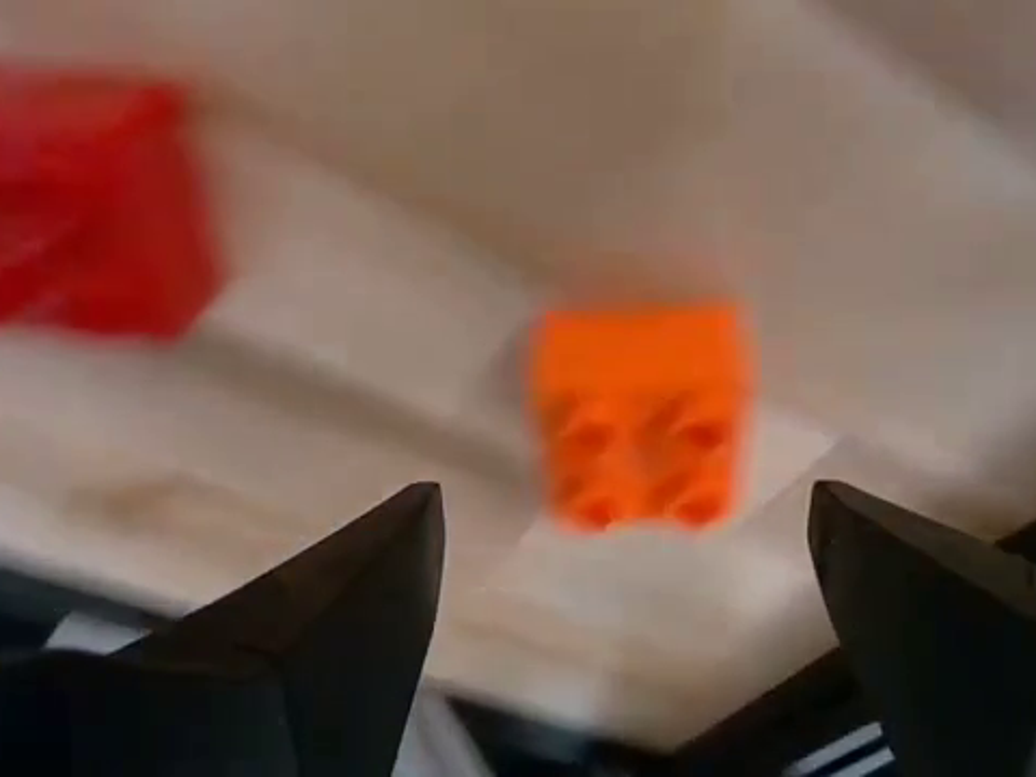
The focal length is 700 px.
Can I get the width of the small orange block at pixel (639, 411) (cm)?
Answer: I'd estimate 3.4 cm.
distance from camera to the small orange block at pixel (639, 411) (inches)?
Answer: 4.3 in, roughly.
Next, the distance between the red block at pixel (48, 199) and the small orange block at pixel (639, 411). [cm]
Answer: I get 8.5 cm.
